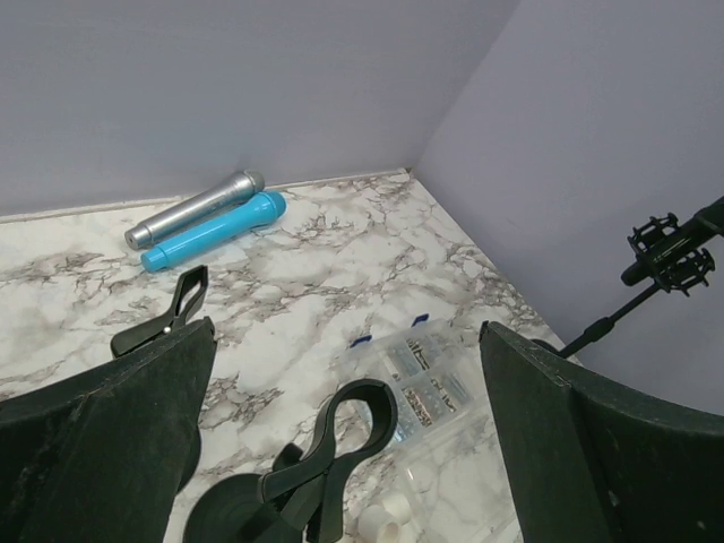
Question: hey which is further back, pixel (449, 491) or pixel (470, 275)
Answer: Pixel (470, 275)

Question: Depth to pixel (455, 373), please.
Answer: 26.2 in

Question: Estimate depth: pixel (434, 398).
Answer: 24.3 in

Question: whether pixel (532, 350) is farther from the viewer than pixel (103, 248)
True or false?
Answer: False

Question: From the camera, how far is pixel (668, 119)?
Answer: 27.0 in

